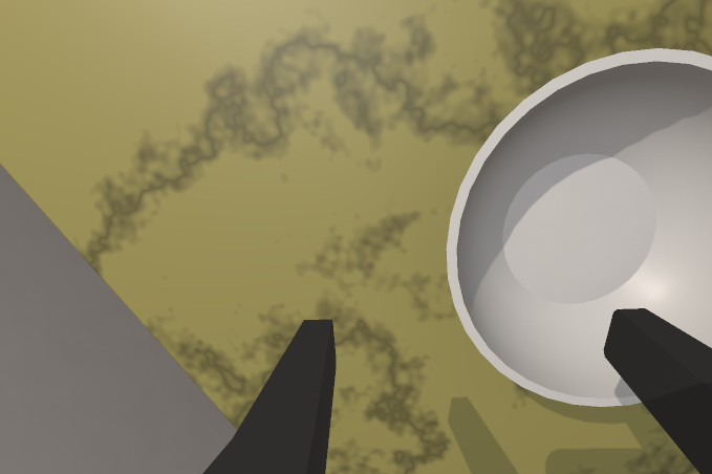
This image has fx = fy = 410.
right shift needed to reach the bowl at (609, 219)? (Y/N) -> Y
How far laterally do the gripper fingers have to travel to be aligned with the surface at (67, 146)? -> Should be 13.1 centimetres to the left.
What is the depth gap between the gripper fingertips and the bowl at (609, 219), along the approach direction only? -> That'd be 6.6 centimetres.
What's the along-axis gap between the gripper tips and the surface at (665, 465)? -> I'd say 4.9 centimetres.
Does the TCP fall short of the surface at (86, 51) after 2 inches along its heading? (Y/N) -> Y
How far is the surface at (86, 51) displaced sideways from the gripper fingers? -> For the surface at (86, 51): 11.8 centimetres to the left.
